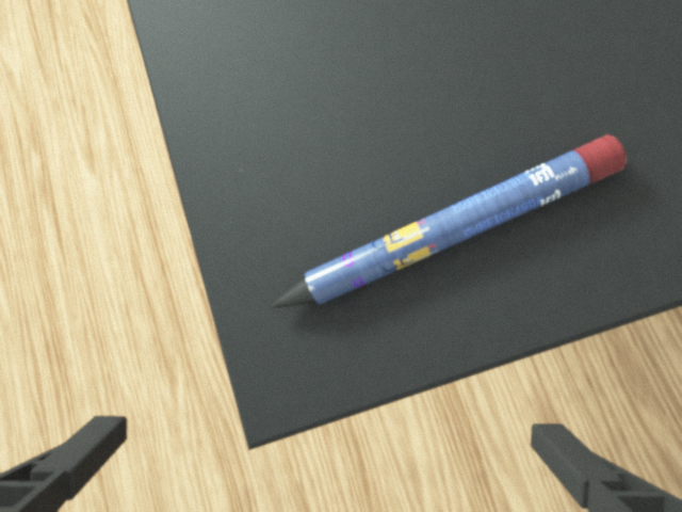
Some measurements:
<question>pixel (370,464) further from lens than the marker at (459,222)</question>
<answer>yes</answer>
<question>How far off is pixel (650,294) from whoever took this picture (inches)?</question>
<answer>6.0</answer>
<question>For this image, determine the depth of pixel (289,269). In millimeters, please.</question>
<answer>180</answer>
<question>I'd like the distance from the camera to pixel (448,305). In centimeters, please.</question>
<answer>16.6</answer>
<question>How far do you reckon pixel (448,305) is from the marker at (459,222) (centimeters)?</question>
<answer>2.8</answer>
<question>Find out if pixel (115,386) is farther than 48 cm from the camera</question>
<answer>yes</answer>
